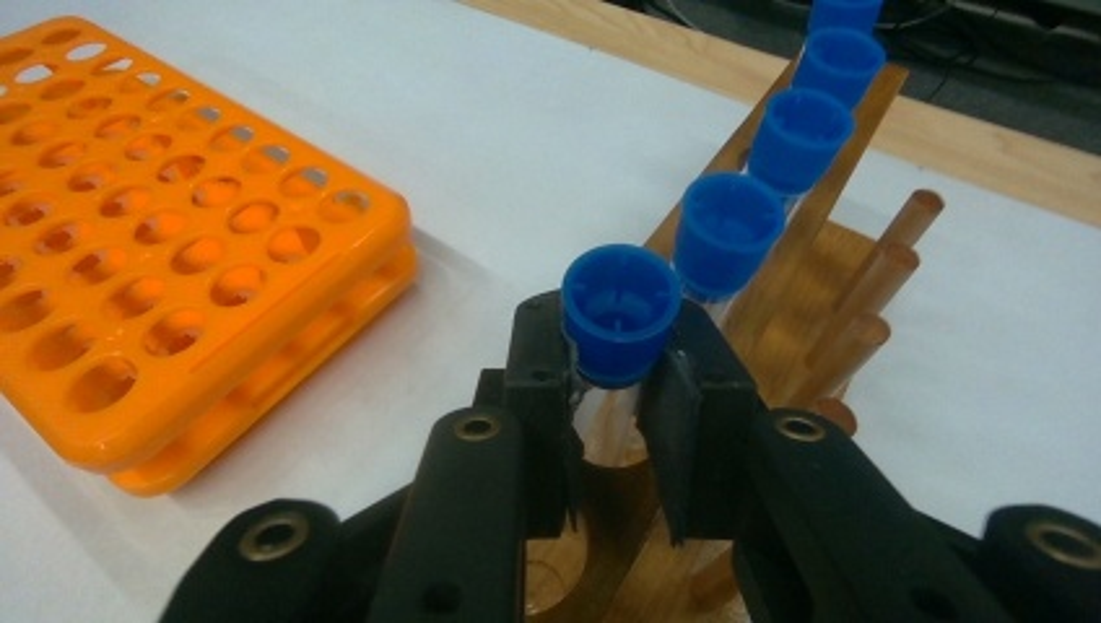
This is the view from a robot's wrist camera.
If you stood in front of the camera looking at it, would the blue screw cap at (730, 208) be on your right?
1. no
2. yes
1. no
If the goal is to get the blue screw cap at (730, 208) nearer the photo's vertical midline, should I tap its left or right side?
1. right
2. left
1. right
